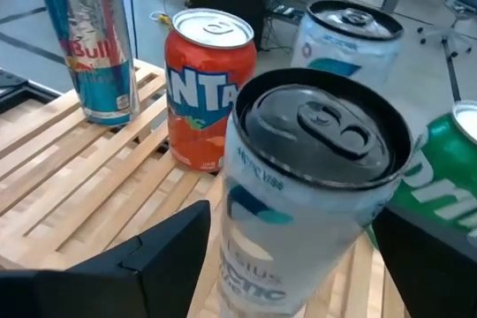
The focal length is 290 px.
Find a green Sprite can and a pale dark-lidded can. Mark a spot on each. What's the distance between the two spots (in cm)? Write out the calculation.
Green Sprite can: pixel (469, 172), depth ~ 15.8 cm
Pale dark-lidded can: pixel (345, 35), depth ~ 14.1 cm
Offset across the image ~ 10.0 cm
Depth offset = 15.8 - 14.1 = 1.7 cm
Distance = sqrt(offset across the image**2 + depth offset**2) = sqrt(10.0**2 + 1.7**2) = 10.1 cm
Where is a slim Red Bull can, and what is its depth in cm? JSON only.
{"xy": [94, 61], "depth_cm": 22.9}
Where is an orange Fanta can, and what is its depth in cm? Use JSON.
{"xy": [208, 88], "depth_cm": 19.4}
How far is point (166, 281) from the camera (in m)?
0.071
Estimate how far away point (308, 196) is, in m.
0.073
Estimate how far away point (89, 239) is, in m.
0.204
